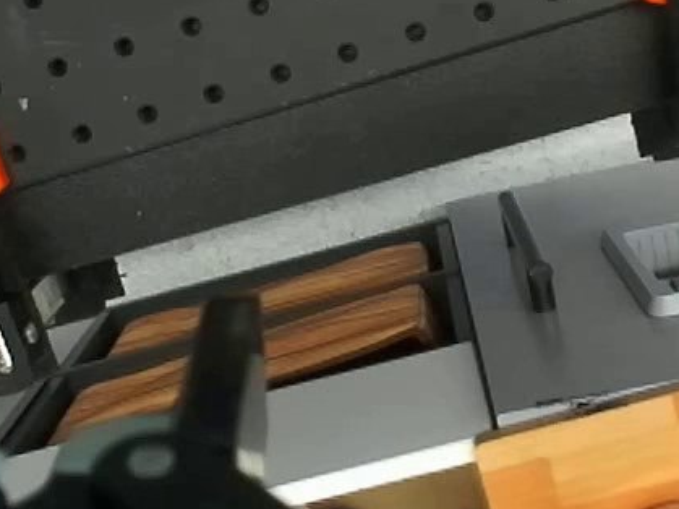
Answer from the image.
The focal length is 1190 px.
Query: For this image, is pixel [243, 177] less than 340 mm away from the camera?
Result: no
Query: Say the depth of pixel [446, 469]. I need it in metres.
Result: Pixel [446, 469] sits about 0.658 m away.
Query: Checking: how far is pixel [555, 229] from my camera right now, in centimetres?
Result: It's about 94.8 cm away.
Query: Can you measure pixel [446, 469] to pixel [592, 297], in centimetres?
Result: It's about 18.4 cm.
